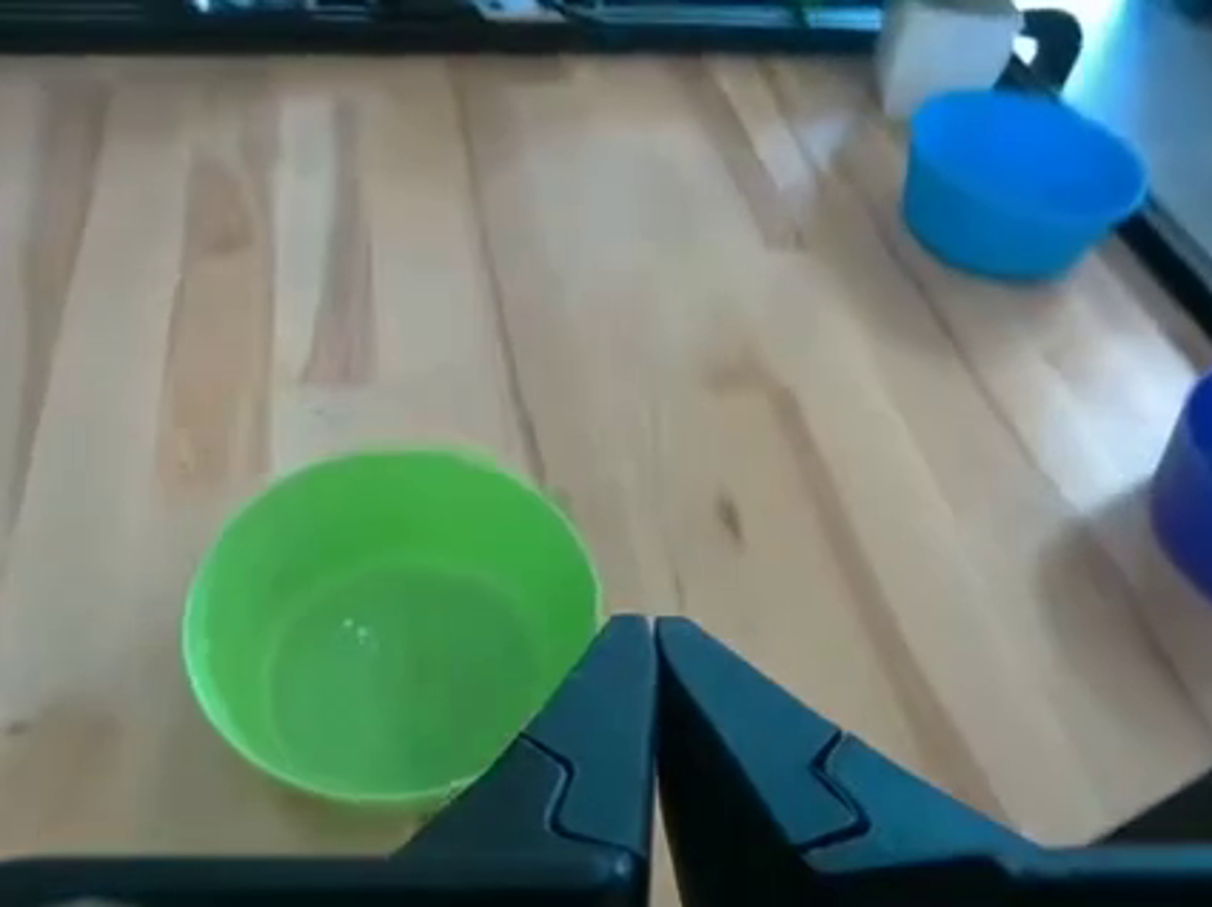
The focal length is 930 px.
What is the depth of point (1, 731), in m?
0.28
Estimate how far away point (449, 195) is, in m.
0.48
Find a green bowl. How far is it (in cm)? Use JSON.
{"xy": [394, 594], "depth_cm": 32.2}
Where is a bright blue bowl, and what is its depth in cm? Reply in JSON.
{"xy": [1022, 181], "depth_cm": 50.6}
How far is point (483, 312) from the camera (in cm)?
42.2
